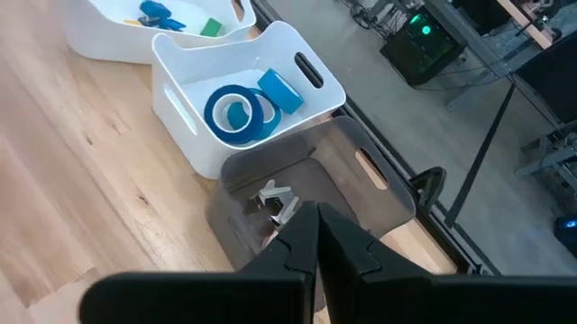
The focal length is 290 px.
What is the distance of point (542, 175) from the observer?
2.952 metres

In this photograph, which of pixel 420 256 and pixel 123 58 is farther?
pixel 420 256

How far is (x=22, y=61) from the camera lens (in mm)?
279

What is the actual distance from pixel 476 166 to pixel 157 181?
2812mm

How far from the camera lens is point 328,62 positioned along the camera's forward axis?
7.243 ft

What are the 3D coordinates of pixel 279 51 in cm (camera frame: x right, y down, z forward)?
(-1.2, -15.2, 39.8)

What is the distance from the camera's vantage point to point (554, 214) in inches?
109.94

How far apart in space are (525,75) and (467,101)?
128.2cm

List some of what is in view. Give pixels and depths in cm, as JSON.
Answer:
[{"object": "blue tape rolls", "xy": [236, 114], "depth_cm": 34.7}]

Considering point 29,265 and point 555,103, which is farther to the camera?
point 555,103

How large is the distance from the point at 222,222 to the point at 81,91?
19.6 cm

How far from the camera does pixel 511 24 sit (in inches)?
92.34

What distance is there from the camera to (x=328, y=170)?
397 mm

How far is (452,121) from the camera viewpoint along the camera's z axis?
2696mm

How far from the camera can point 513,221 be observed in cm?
235.0

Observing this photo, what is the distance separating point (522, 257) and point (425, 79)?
1.608 metres

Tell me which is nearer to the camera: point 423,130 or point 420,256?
point 420,256

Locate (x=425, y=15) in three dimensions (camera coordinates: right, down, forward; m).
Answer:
(1.158, -1.256, 2.475)
